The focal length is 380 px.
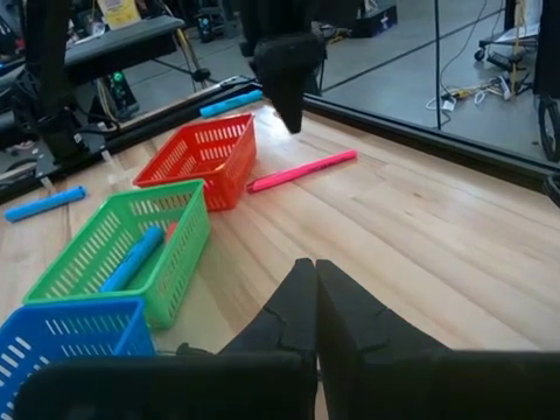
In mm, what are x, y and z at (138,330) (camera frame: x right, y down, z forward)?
(-90, 77, 238)

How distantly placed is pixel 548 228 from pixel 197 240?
0.296m

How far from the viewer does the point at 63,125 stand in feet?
2.071

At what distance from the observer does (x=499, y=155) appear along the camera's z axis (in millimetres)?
361

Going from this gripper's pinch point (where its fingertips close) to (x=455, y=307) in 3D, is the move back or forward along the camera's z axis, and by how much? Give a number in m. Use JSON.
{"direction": "forward", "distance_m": 0.145}

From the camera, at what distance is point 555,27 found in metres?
1.935

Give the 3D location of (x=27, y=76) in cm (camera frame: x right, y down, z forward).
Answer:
(-38.4, -20.3, 56.8)

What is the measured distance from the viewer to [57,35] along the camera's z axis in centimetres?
52.1

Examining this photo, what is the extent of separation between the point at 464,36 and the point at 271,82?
3.908 m

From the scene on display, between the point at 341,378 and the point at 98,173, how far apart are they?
651 mm

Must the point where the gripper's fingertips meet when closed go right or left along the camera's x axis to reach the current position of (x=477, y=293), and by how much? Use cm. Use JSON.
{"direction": "right", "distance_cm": 12.7}

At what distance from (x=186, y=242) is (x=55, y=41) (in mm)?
401

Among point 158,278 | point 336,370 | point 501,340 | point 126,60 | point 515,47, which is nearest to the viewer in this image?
point 336,370

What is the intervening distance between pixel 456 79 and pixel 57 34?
285.7cm

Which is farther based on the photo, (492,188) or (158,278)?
(492,188)

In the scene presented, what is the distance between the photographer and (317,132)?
0.539 metres

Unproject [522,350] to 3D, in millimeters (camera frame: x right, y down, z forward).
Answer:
(143, 83, 221)

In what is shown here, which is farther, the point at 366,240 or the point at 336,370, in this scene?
the point at 366,240

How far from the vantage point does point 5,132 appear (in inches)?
23.64

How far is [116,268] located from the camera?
0.363 meters

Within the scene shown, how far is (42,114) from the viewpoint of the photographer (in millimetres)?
605

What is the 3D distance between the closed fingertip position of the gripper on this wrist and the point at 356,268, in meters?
0.206

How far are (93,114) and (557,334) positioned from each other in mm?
782

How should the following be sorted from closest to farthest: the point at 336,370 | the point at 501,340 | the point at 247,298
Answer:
the point at 336,370, the point at 501,340, the point at 247,298

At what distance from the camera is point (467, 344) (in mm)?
231

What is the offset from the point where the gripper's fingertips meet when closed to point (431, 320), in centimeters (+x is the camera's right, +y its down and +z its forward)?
(9.1, 5.5, 14.3)

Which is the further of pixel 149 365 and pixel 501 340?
pixel 501 340
